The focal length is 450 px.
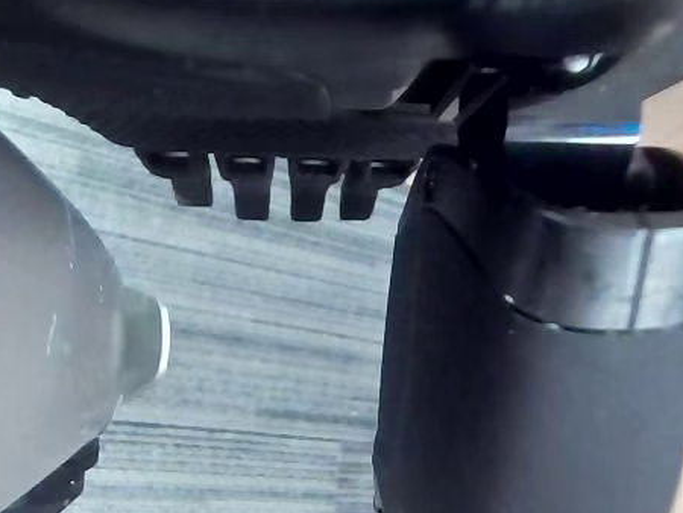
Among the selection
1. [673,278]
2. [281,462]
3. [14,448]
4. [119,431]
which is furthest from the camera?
[281,462]

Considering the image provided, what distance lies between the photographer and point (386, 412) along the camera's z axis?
7.1cm

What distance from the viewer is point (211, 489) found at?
42.9 cm

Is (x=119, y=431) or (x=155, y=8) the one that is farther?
(x=119, y=431)

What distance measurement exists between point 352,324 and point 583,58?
1.668ft

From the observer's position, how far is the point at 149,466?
41.3 cm

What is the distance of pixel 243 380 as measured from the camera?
473mm

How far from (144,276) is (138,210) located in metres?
0.074

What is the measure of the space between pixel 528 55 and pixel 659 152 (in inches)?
0.64

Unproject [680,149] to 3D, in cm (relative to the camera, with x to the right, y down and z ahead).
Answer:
(31.4, -9.8, 44.6)

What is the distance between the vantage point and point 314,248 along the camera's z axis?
0.556 metres

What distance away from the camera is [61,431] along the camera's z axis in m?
0.102

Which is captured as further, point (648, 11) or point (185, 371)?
point (185, 371)

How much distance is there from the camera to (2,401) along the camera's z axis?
7.4cm

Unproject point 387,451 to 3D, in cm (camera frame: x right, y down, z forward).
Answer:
(0.7, 3.0, 6.9)

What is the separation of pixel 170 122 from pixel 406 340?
0.055m

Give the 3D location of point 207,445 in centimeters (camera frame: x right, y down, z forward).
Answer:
(-13.7, 19.1, 43.9)

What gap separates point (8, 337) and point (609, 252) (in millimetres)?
89

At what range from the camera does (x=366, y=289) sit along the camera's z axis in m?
0.570

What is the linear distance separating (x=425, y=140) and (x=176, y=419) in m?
0.427

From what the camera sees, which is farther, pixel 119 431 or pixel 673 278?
pixel 119 431

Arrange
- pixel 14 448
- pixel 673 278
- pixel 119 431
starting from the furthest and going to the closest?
pixel 119 431 → pixel 14 448 → pixel 673 278

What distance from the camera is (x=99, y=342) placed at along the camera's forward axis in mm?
124
